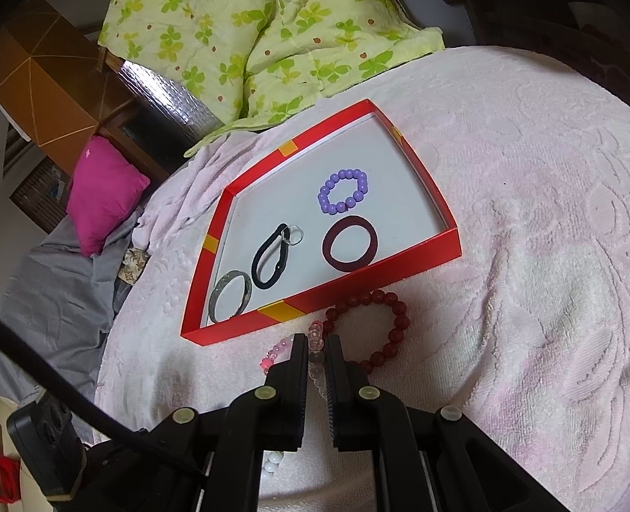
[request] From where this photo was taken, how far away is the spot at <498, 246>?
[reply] approx. 14.6cm
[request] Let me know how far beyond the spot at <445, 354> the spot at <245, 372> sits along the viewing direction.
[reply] approx. 7.7cm
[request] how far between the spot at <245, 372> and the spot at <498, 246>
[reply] approx. 22.1cm
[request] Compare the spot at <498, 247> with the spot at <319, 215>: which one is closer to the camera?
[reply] the spot at <498, 247>
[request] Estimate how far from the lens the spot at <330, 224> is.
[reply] approx. 24.3cm
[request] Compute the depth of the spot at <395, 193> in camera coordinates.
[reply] approx. 22.0cm
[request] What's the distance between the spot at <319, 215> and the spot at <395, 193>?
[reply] approx. 7.8cm
